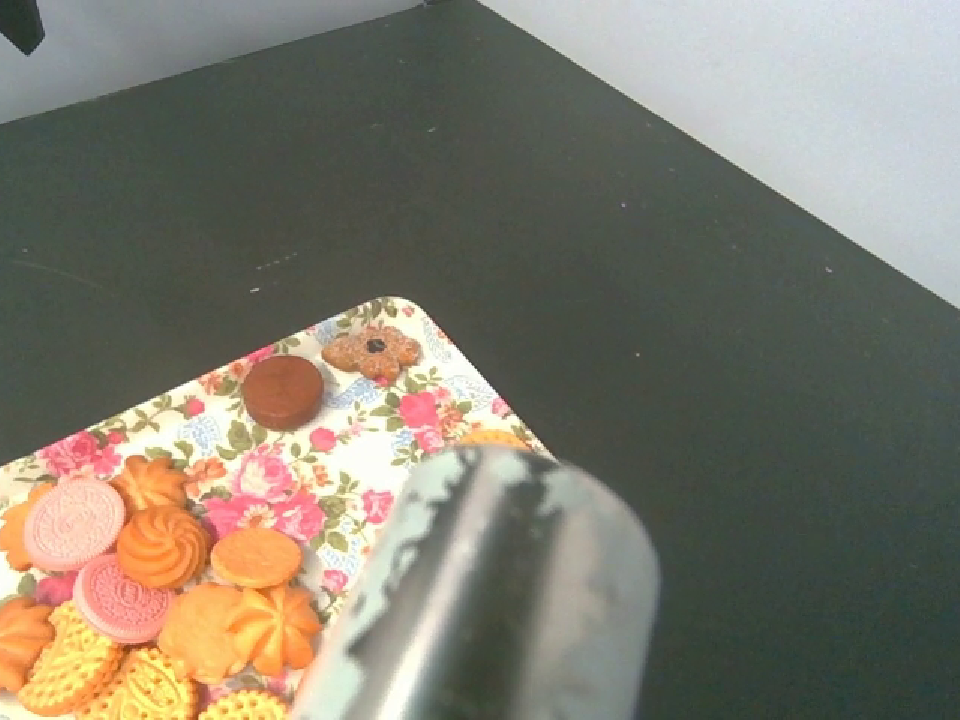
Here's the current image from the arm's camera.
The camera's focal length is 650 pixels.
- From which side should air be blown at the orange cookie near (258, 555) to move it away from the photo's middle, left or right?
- right
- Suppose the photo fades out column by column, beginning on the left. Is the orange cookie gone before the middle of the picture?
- yes
